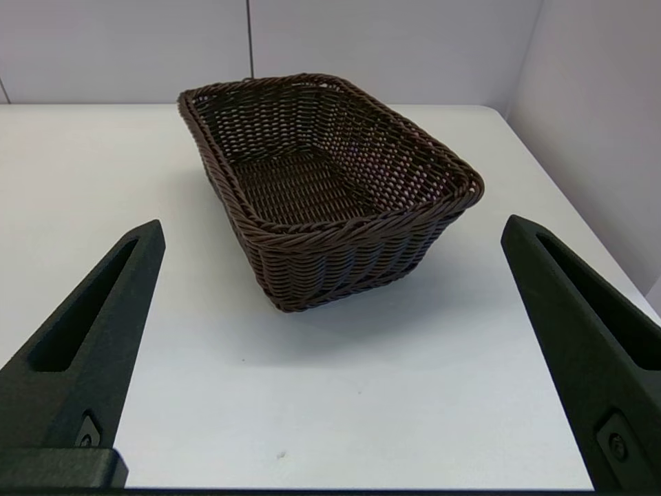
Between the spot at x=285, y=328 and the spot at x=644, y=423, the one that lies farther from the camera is the spot at x=285, y=328.
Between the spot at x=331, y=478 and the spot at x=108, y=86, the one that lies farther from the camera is the spot at x=108, y=86.
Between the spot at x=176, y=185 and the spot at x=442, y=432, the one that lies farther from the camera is the spot at x=176, y=185.
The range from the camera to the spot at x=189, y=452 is 25.6 centimeters.
